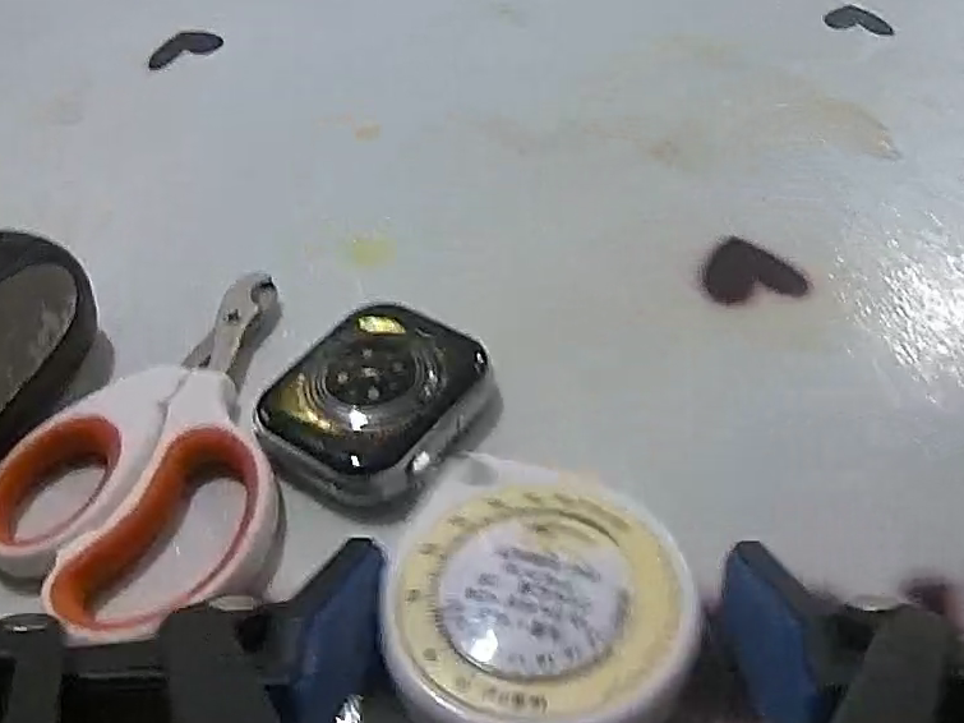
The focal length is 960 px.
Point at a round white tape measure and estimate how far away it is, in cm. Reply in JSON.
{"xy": [540, 615], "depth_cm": 14.1}
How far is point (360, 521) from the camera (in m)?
0.17
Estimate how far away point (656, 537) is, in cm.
15.1
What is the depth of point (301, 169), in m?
0.26
